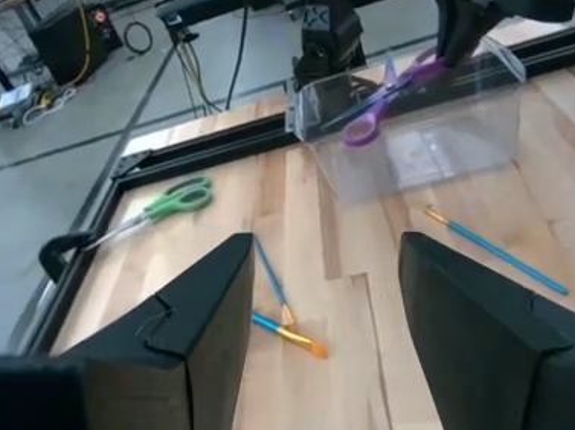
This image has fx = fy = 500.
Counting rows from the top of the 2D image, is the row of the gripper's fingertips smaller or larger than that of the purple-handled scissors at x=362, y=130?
larger
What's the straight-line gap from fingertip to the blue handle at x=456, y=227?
42.2 centimetres
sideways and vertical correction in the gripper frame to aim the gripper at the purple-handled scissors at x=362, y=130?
7.2 centimetres to the right, then 8.9 centimetres down
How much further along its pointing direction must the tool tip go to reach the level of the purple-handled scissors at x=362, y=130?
40.9 centimetres
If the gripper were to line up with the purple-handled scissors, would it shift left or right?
right
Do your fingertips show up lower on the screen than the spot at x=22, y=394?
no
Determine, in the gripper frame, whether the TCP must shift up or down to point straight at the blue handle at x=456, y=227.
down
